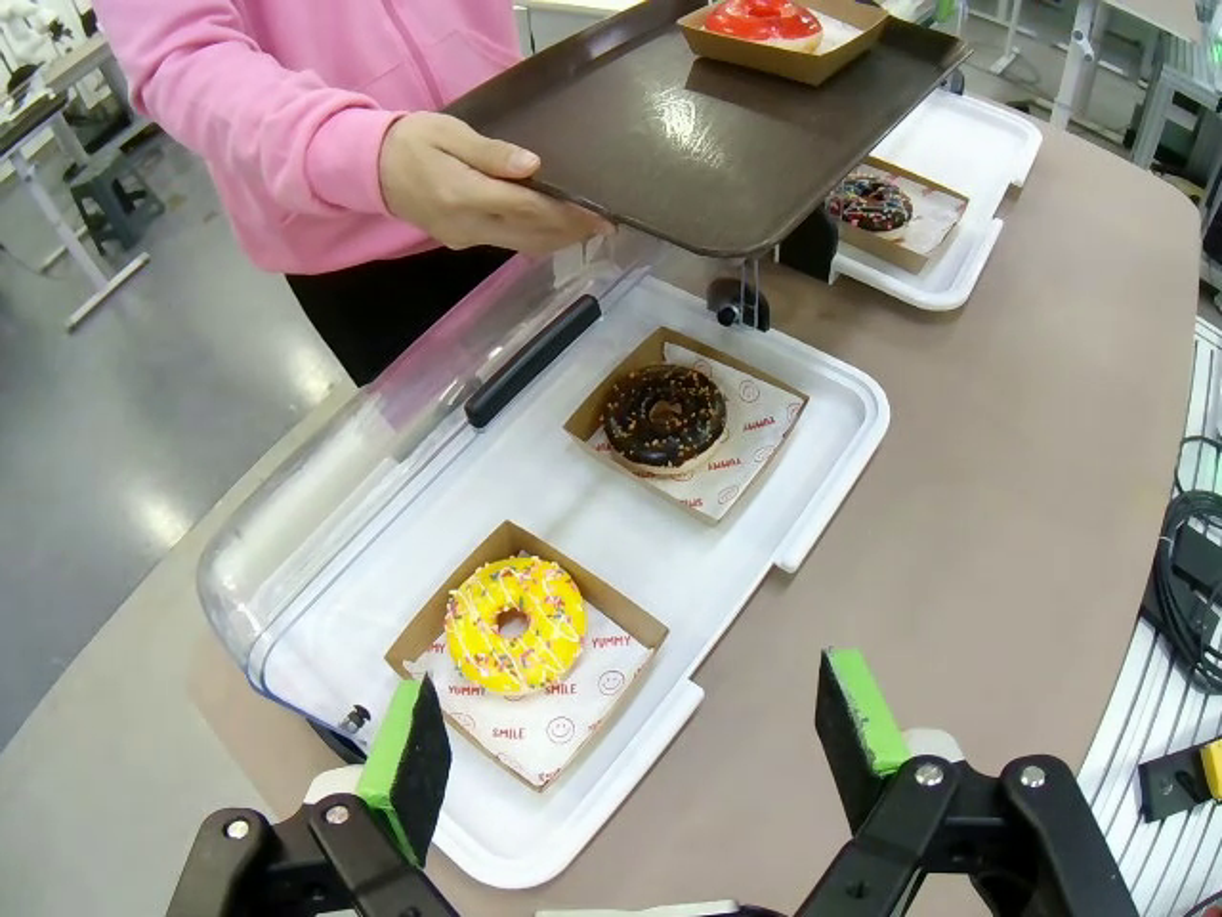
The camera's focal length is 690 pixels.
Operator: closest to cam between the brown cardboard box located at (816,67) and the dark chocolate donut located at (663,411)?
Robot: The brown cardboard box sits closer.
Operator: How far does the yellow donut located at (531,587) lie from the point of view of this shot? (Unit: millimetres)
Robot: Looks like 445mm.
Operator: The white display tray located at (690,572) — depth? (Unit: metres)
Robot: The white display tray located at (690,572) sits about 0.472m away.
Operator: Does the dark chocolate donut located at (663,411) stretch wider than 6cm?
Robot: Yes.
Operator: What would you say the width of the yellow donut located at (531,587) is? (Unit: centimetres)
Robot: It measures about 9.3cm.
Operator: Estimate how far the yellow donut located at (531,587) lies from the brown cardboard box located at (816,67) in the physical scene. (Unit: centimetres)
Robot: roughly 41.0cm
